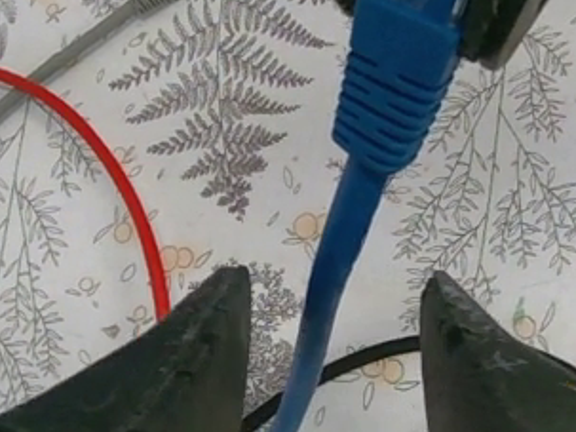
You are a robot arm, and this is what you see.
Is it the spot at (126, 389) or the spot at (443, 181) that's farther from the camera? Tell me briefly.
It would be the spot at (443, 181).

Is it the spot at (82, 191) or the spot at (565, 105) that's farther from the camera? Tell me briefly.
It would be the spot at (82, 191).

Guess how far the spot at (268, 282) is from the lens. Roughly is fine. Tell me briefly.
The spot at (268, 282) sits about 331 millimetres away.

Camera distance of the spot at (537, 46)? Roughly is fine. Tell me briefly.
Estimated at 320 millimetres.

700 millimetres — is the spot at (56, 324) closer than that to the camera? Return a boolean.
True

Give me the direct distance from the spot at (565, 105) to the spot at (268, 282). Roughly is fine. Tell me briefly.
Straight line: 137 millimetres.

